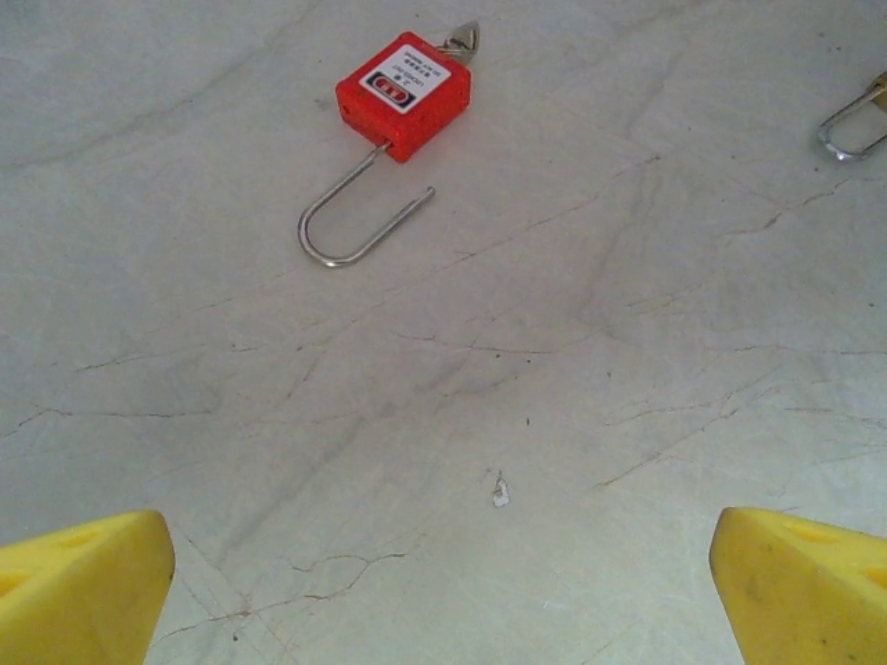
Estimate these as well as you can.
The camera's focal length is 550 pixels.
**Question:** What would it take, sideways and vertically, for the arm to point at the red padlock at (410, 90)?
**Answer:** 0.4in left, 2.5in up

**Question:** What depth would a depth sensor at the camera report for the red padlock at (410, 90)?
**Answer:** approx. 8.9in

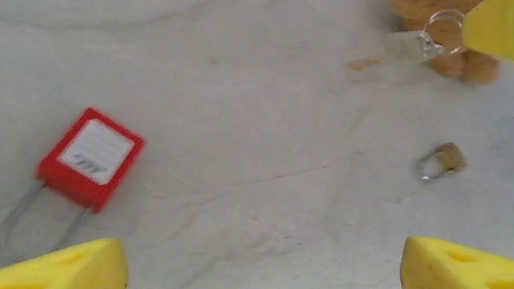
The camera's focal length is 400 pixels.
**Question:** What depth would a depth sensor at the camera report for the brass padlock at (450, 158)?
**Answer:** approx. 15.7in

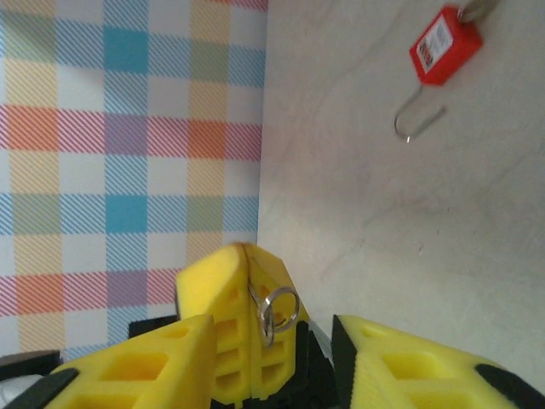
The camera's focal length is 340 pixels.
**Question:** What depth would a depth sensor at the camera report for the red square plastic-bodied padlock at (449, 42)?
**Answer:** approx. 9.6in

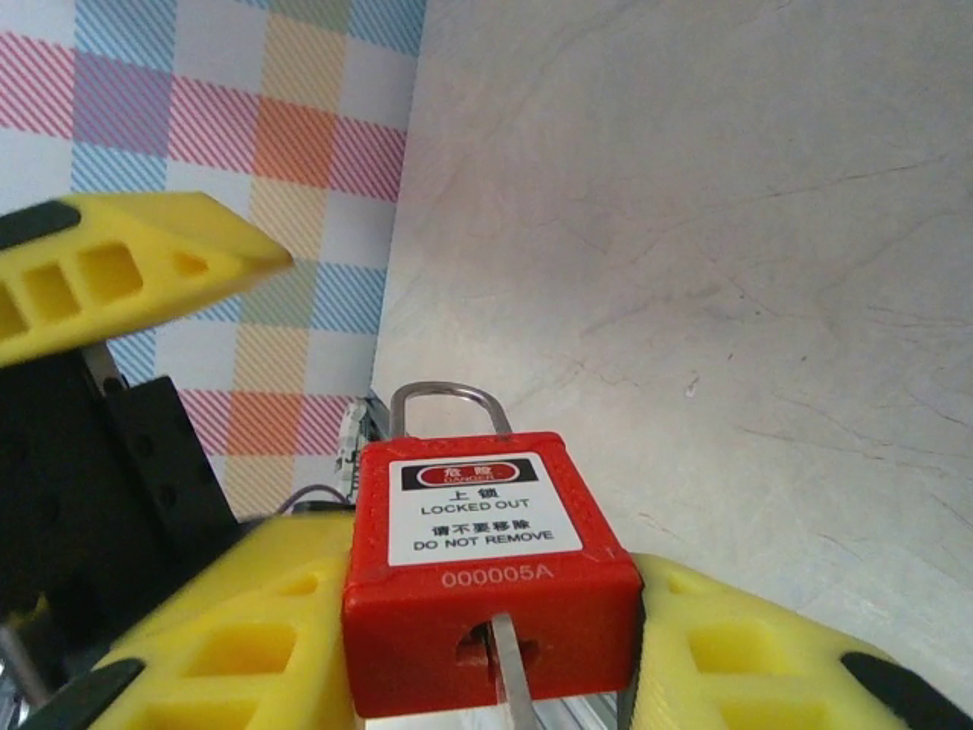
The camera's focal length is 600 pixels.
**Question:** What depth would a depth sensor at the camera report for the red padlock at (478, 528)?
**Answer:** approx. 3.3in

